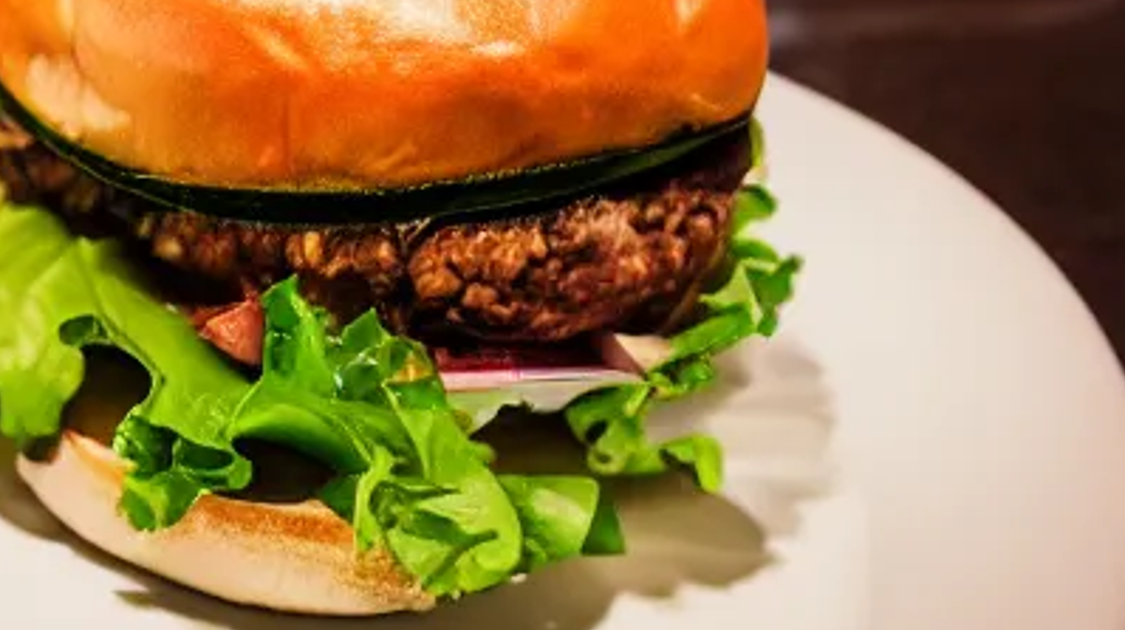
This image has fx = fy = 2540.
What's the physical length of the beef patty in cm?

9.8 cm

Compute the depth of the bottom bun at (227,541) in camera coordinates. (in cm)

34.6 cm

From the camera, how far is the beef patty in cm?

35.0 cm

